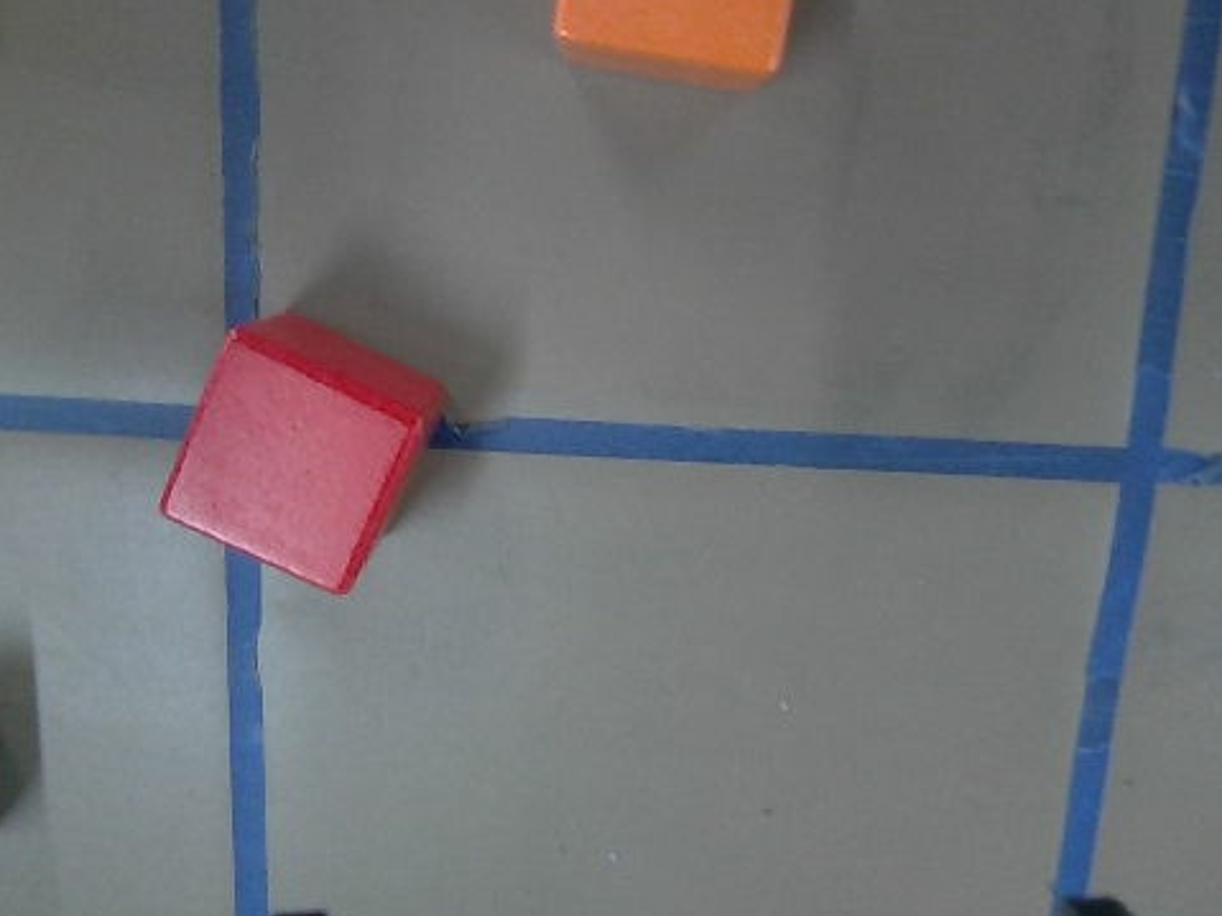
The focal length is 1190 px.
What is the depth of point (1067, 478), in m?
0.33
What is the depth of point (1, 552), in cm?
33.4
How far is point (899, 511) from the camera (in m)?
0.33
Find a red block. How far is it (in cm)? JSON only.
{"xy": [312, 427], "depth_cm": 27.5}
